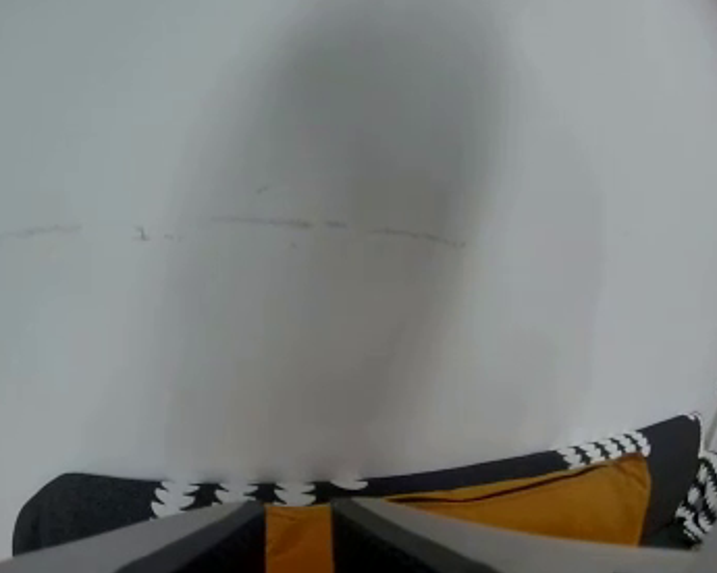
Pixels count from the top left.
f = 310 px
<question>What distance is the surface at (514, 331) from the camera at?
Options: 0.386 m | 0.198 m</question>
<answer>0.386 m</answer>
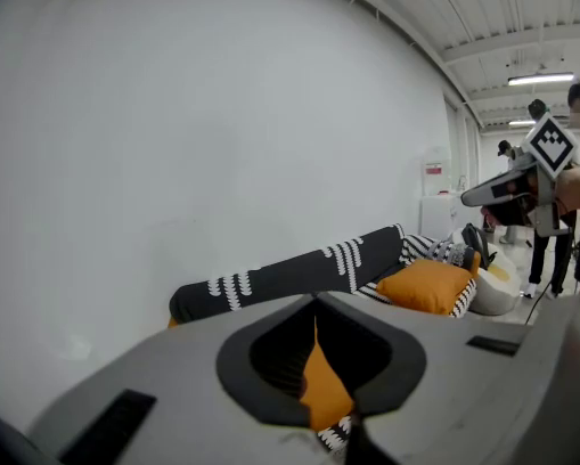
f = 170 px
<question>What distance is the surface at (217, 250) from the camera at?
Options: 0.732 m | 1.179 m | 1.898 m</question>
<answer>0.732 m</answer>
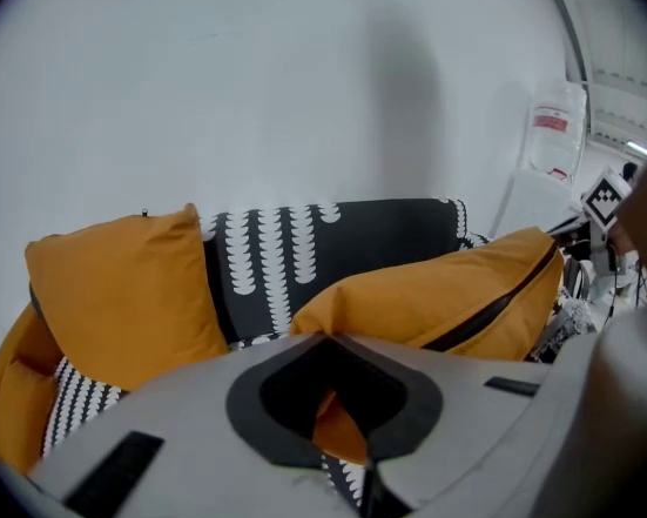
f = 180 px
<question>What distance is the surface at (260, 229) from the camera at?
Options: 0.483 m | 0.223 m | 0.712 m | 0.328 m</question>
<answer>0.328 m</answer>
